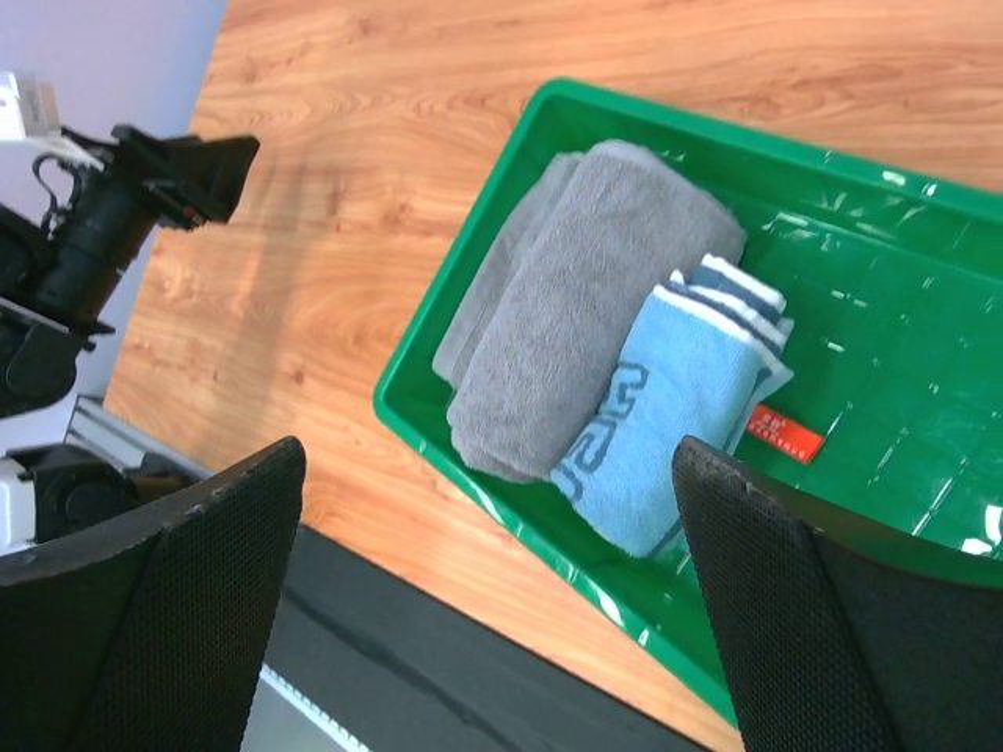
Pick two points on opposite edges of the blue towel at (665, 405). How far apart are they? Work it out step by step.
Actual size ≈ 11.8 cm
Edges: (581, 516), (731, 319)
Size in the image = √((731 - 581)² + (516 - 319)²) = 248 px
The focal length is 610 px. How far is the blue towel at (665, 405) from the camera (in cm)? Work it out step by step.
Distance = focal length · actual size / size in the image = 610 · 11.8 / 248 = 29.0 cm
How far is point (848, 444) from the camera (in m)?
0.30
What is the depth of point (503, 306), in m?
0.33
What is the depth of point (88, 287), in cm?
45.8
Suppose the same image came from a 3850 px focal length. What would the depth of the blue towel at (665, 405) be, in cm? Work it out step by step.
Distance = focal length · actual size / size in the image = 3850 · 11.8 / 248 = 183.2 cm
